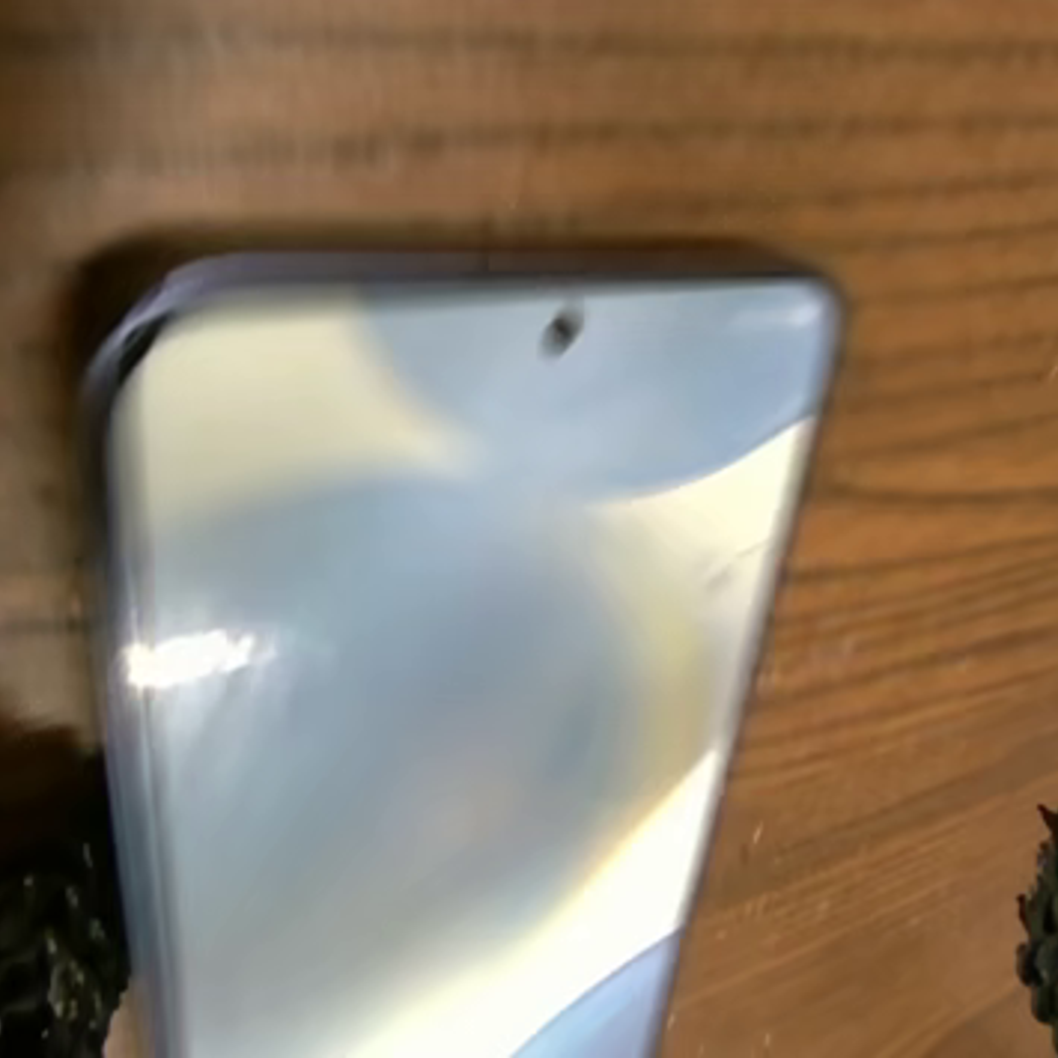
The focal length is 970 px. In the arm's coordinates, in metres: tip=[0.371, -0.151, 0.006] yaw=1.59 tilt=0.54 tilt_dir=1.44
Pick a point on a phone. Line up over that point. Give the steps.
Phone: pixel (454, 451)
Going straight down, the gripper lands at: (496, 752)
Error right in the picture ≈ -0.002 m
Error up in the picture ≈ 0.038 m
Picture right, in the arm's axes = (cos(yaw), sin(yaw)) = (cos(1.59), sin(1.59)) = (-0.019, 1.000)
Picture up, in the arm's axes = (-sin(yaw), cos(yaw)) = (-1.000, -0.019)
Move = error right · picture right + error up · picture up = -0.002 · (-0.019, 1.000) + 0.038 · (-1.000, -0.019) = (-0.038, -0.003) m
Goal = tip + move = (0.371, -0.151) + (-0.038, -0.003) = (0.333, -0.154) m
Length of the move = √((-0.038)² + (-0.003)²) = 0.038 m
Lined up before the move (within 0.02 m)? 0.038 ≥ 0.02, so no
